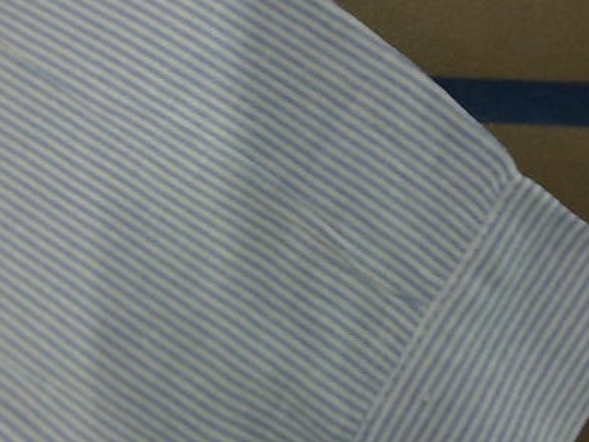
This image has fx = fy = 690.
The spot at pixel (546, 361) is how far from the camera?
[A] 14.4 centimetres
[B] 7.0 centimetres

[A]

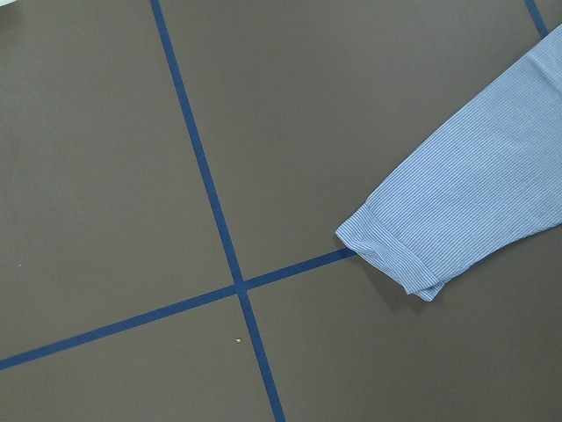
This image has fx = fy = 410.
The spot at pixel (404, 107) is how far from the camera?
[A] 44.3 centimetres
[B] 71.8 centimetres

[A]

